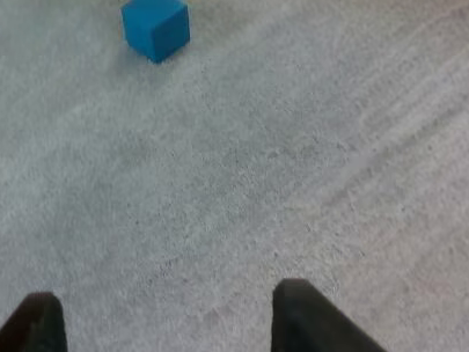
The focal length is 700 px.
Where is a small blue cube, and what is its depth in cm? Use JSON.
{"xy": [155, 24], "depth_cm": 54.3}
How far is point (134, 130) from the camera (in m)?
0.534
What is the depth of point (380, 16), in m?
0.572
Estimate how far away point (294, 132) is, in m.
0.512
